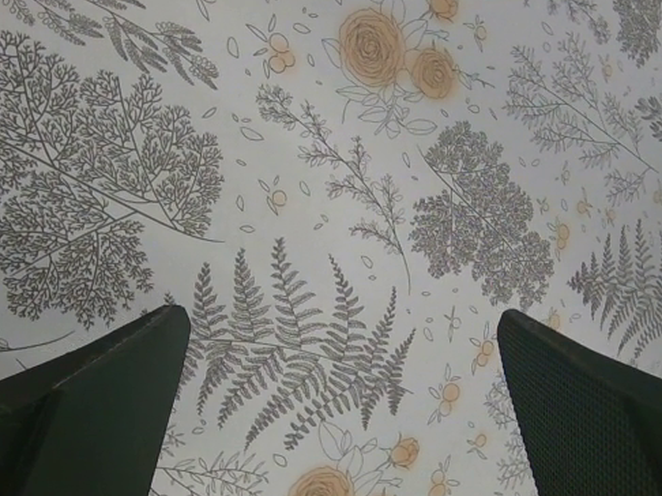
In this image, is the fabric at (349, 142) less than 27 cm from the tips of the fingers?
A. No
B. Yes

B

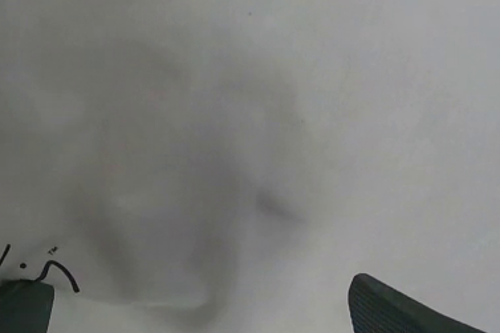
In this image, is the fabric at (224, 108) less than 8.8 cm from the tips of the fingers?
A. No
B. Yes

B

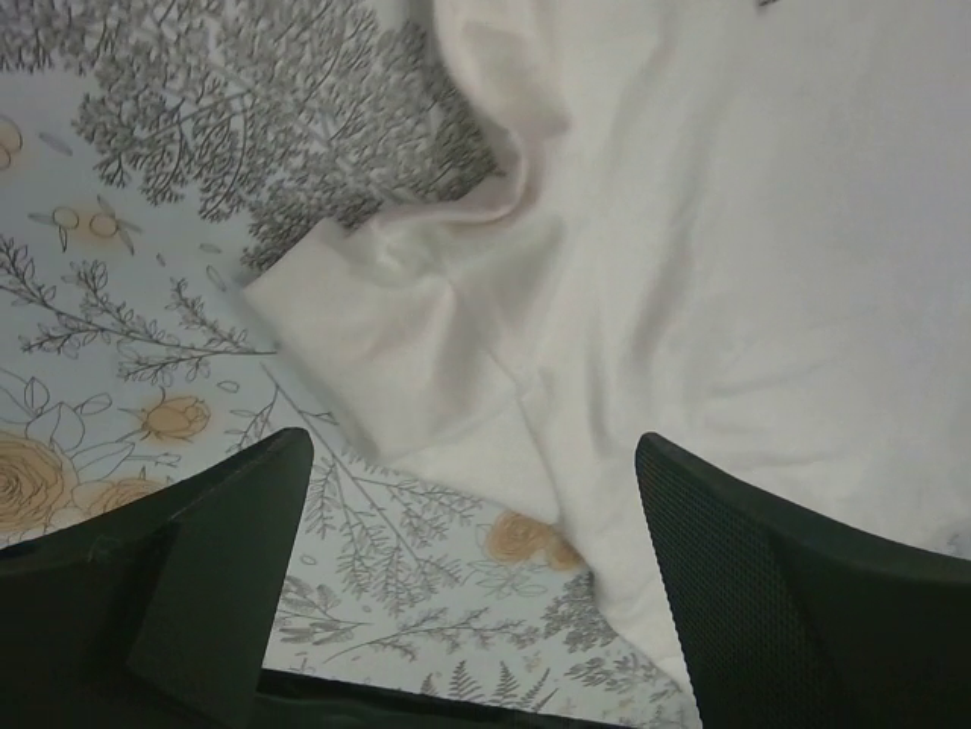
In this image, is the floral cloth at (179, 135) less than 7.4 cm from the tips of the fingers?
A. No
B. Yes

A

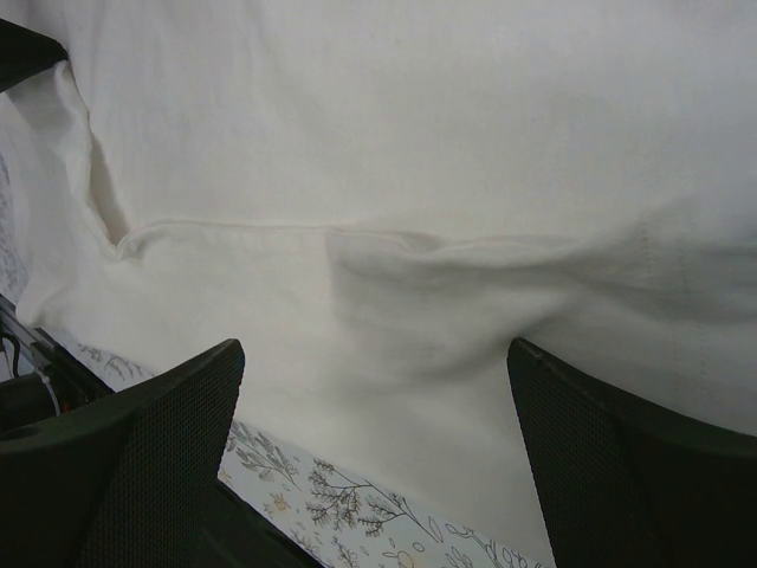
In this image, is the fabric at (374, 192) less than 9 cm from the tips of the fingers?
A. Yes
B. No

A

